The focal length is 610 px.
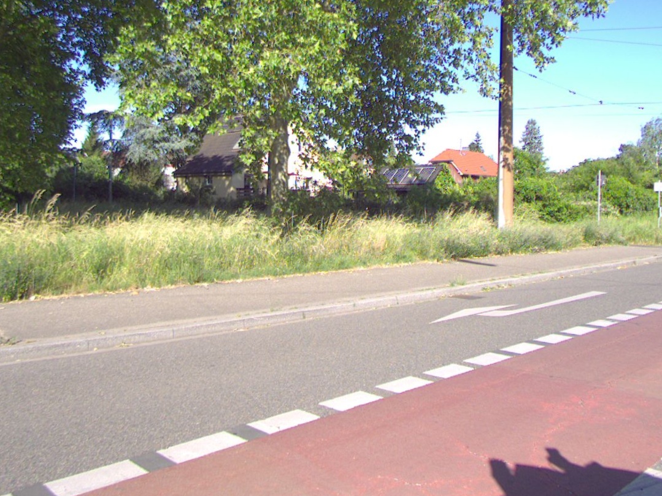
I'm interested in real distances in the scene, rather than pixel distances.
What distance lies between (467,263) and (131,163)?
43.1 m

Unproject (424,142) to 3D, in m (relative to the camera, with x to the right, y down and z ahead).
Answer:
(2.59, -2.85, 17.16)

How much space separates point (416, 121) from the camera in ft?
54.9

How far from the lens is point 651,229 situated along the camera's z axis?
1026 inches

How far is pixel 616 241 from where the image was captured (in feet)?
71.5

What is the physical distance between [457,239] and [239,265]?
625cm

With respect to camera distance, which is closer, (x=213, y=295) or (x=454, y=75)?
(x=213, y=295)

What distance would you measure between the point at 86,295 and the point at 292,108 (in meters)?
5.41

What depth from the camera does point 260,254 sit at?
1128cm

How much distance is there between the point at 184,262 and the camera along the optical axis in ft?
32.5

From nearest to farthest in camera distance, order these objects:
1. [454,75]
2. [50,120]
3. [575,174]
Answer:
[454,75] → [50,120] → [575,174]

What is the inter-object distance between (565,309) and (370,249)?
16.1 ft

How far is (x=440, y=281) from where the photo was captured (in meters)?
11.1

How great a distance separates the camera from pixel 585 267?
48.3 feet

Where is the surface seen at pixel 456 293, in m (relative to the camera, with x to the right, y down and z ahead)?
(2.14, 0.74, 10.84)

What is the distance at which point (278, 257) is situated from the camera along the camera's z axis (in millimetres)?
11411

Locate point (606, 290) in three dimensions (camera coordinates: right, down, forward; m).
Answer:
(4.84, 0.70, 11.34)

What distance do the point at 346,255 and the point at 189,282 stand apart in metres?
3.96

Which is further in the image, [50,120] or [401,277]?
[50,120]

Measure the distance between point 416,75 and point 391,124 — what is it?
1.70 m

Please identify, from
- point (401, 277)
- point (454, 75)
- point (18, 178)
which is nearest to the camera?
point (401, 277)

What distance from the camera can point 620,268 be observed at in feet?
49.7

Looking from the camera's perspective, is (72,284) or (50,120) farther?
(50,120)
